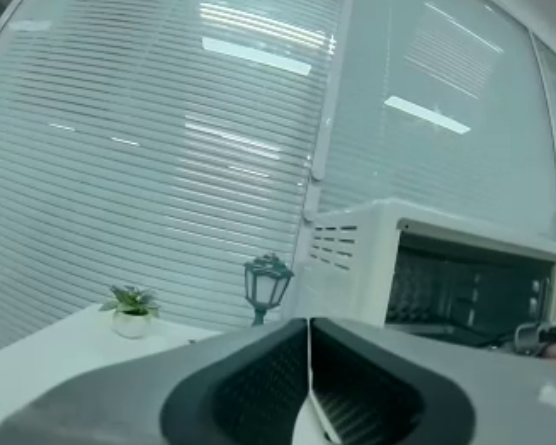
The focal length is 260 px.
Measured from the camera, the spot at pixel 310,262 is 436 millimeters away.
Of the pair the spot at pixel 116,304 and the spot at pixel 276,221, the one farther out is the spot at pixel 276,221.
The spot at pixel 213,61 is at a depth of 554 millimeters.
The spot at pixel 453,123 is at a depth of 638 millimeters.
